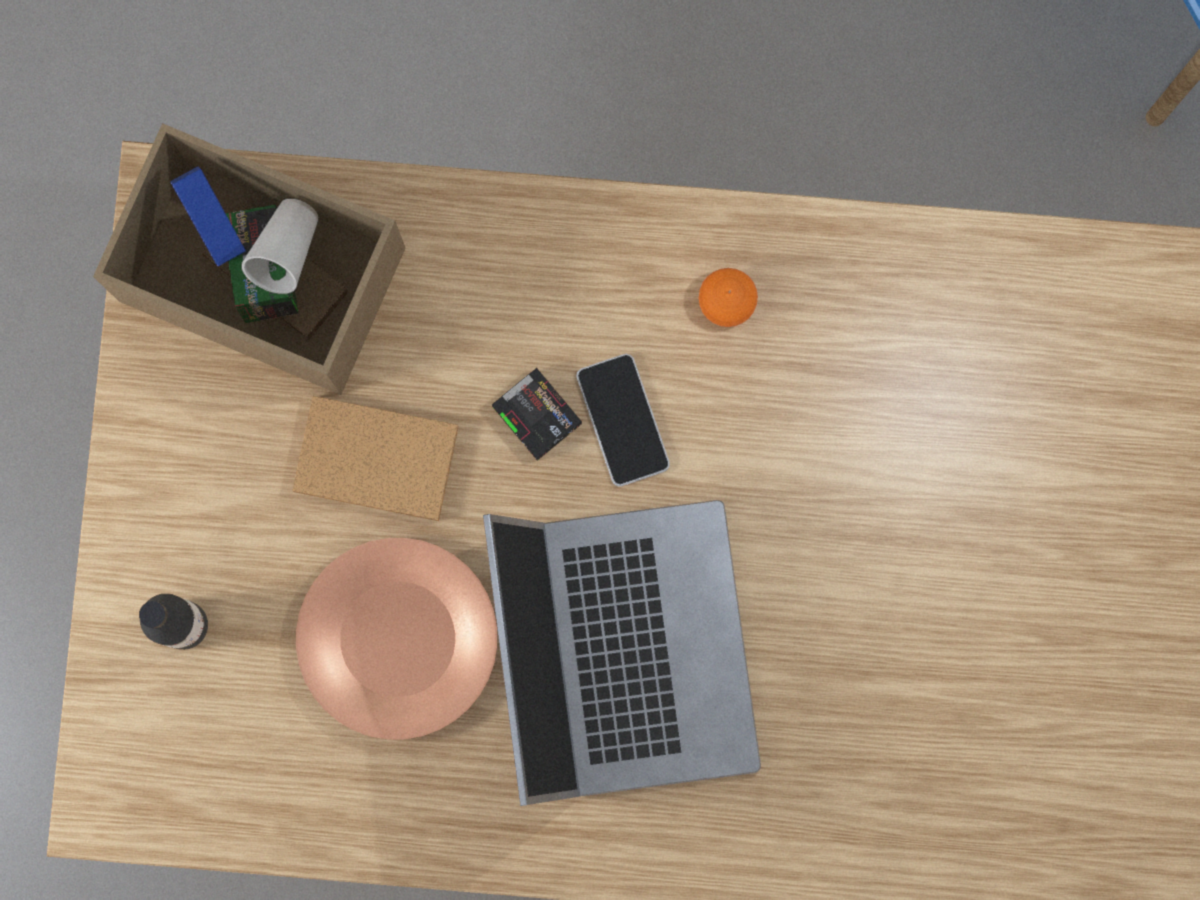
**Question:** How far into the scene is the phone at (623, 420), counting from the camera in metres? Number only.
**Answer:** 3.31

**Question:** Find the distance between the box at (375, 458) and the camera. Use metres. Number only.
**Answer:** 3.29

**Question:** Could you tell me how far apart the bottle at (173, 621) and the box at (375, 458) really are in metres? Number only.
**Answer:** 0.34

